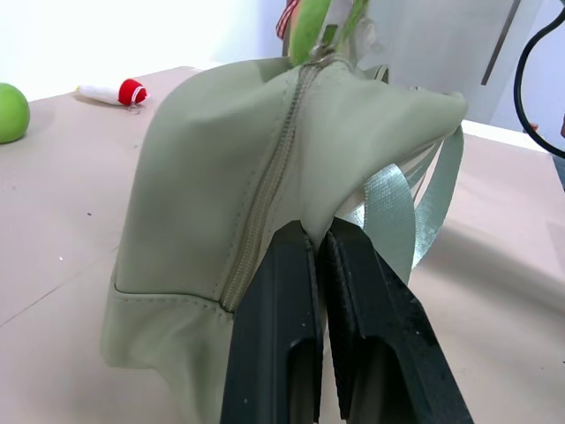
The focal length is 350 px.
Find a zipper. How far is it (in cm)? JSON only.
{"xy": [240, 276], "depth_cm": 11.9}
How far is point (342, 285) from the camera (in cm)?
6.7
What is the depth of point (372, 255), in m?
0.071
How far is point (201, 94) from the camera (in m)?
0.116
